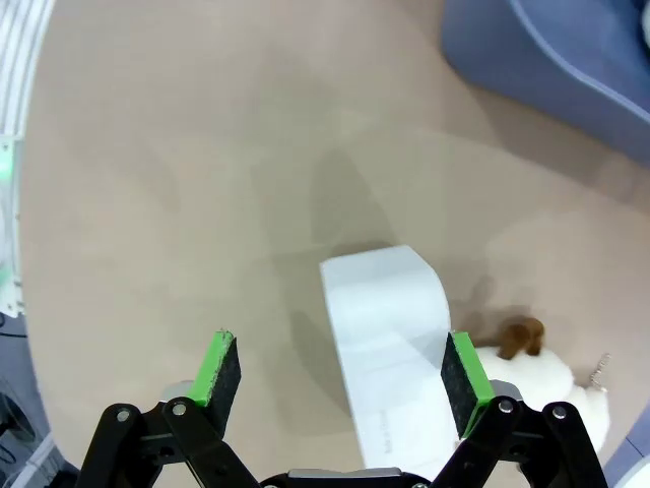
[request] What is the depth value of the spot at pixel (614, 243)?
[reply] Around 20.8 centimeters.
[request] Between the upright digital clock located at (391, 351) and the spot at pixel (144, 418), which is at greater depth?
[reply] The upright digital clock located at (391, 351).
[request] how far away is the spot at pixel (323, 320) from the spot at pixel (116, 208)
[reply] Around 14.3 centimeters.
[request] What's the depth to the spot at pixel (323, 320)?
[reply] Around 21.8 centimeters.
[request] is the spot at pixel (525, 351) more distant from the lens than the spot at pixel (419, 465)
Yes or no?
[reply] Yes.
